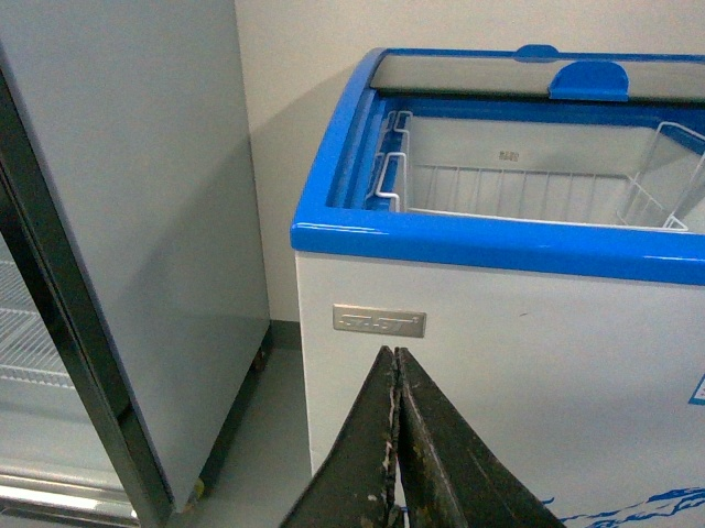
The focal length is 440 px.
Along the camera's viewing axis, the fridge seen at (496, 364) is 0.347 m out.
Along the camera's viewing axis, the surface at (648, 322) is 0.308 m out.
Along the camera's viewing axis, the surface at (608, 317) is 0.310 m out.
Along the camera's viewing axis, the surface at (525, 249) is 0.284 m out.
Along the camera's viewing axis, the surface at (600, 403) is 0.354 m out.
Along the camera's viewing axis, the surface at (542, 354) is 0.335 m out.
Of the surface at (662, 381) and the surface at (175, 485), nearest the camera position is the surface at (662, 381).
